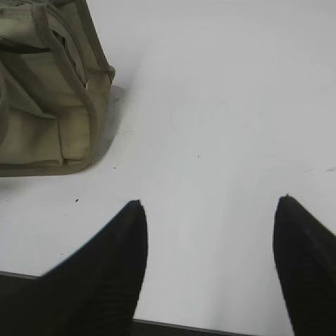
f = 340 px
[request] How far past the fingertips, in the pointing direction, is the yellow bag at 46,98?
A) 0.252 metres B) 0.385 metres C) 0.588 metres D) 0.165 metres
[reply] A)
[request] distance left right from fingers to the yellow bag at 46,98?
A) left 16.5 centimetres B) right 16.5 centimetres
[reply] A)
